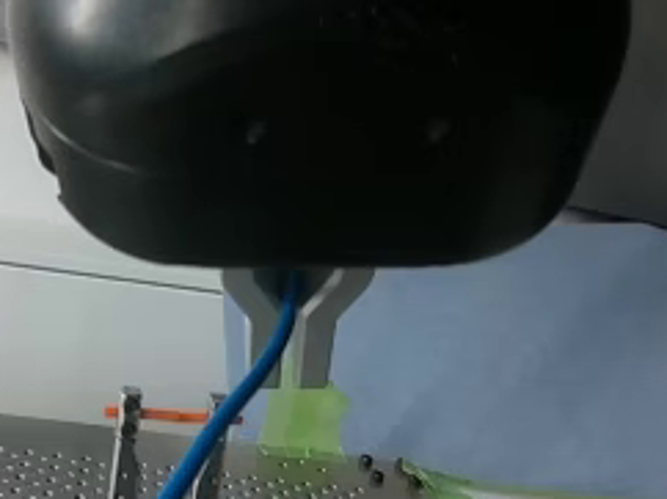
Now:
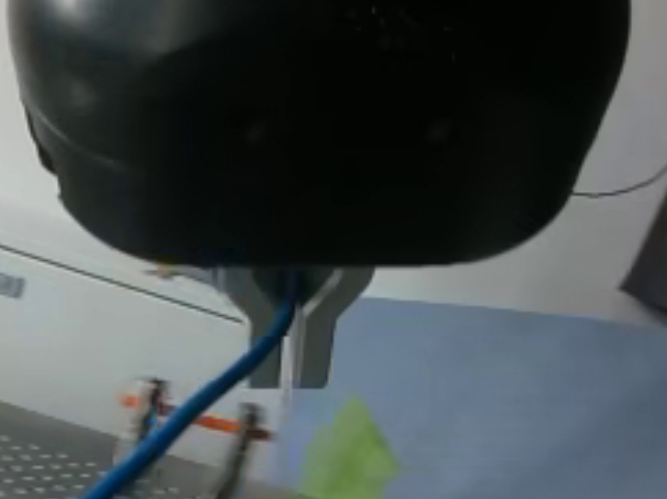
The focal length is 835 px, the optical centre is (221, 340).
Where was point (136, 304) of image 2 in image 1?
[66, 287]
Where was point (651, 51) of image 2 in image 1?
out of view
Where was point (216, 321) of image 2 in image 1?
[148, 290]
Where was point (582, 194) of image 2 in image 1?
hidden
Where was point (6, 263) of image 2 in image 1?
out of view
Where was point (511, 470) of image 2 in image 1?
[449, 384]
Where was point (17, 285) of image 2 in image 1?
out of view
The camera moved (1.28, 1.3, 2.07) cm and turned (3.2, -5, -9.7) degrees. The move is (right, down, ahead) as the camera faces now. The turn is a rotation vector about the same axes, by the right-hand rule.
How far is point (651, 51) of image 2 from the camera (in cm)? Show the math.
Same point in image 1: out of view, so can't triangulate
Depth by eye ≈ 115.5 cm
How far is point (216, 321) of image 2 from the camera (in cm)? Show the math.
Same point in image 1: (148, 290)
Lens distortion: small
With the camera's turn undone = (148, 290) rotated by (-3.2, 5, 9.7) degrees = (226, 331)
Disparity in x = 226 - 216 = 10 px
Pixels from centre = 226 - 221 = 5 px
Depth = (focal length * move right - pixels from centre * move ahead) / disparity = (835 * 1.28 - 5 * 2.07) / 10 = (1068.8 - 10.35) / 10 = 1058.45 / 10 = 105.8 cm
